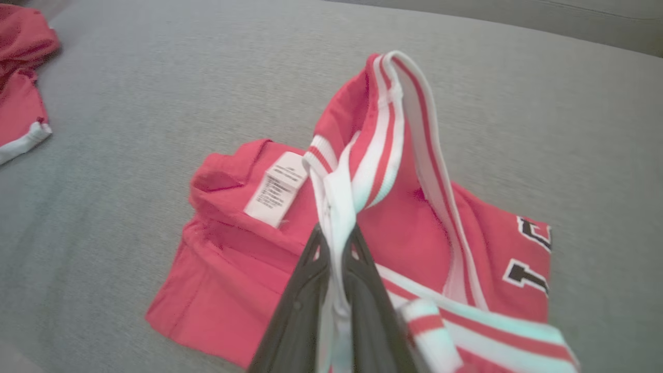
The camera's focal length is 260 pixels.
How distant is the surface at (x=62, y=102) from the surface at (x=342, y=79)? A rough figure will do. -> 0.33 metres
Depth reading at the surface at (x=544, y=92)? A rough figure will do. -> 0.23 metres
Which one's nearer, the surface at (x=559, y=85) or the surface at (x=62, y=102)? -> the surface at (x=559, y=85)
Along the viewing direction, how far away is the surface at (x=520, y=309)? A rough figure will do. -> 0.16 metres
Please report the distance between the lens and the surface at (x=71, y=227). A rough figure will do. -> 0.22 metres
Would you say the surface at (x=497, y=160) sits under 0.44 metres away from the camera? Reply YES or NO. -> YES
